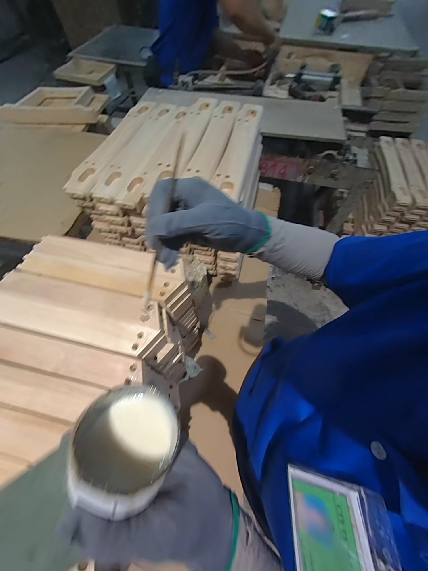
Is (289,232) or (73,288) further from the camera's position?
(73,288)

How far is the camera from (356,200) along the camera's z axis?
1.048 m

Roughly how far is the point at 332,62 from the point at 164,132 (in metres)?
1.550

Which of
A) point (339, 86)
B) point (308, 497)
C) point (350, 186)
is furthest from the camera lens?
point (339, 86)

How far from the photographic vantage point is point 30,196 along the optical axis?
842 millimetres

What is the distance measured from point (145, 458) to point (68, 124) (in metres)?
1.631

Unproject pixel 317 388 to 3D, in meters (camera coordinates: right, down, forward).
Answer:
(0.115, 0.114, 0.239)

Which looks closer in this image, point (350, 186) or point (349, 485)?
point (349, 485)

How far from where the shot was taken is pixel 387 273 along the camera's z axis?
0.245 meters

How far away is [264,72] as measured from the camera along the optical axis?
1.249 metres

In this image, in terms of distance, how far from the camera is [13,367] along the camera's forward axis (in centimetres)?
30.0

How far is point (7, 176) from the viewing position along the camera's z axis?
0.920 metres

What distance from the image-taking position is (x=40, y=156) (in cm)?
97.0

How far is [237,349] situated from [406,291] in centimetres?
48.7

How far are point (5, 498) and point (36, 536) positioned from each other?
3.3cm

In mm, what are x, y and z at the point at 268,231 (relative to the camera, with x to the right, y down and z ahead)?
(65, -64, 256)

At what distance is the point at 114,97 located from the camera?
6.750 feet

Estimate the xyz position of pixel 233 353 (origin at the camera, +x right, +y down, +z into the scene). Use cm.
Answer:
(5.7, 20.1, 63.8)

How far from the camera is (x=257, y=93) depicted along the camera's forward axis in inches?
40.86

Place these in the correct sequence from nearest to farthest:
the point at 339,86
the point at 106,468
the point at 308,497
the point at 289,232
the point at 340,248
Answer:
the point at 106,468 < the point at 308,497 < the point at 289,232 < the point at 340,248 < the point at 339,86

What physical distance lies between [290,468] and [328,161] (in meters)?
1.035

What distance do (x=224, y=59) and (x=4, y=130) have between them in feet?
4.503
